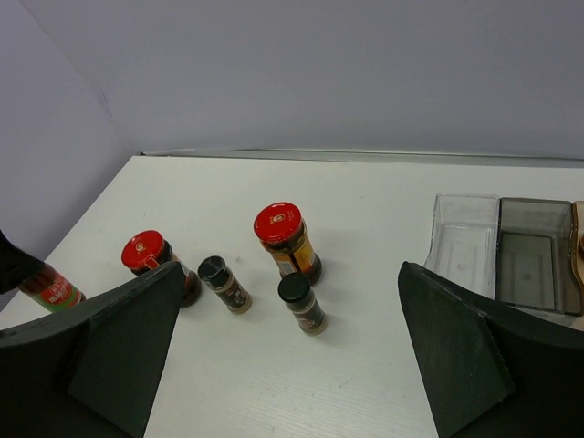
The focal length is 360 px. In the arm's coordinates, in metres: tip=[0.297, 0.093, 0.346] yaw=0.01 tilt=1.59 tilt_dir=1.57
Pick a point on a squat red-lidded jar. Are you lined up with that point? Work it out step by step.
Squat red-lidded jar: pixel (287, 241)
Where the gripper would land if it went straight down: below the picture
Offset right in the picture ≈ -0.070 m
Offset up in the picture ≈ 0.204 m
Picture right, in the arm's axes = (cos(yaw), sin(yaw)) = (cos(0.01), sin(0.01)) = (1.000, 0.010)
Picture up, in the arm's axes = (-sin(yaw), cos(yaw)) = (-0.010, 1.000)
Move = offset right × picture right + offset up × picture up = -0.070 × (1.000, 0.010) + 0.204 × (-0.010, 1.000) = (-0.072, 0.203) m
Goal = tip + move = (0.297, 0.093) + (-0.072, 0.203) = (0.225, 0.296) m
Distance to move = √((-0.072)² + 0.203²) = 0.215 m
Lined up (within 0.02 m)? 0.215 ≥ 0.02, so no
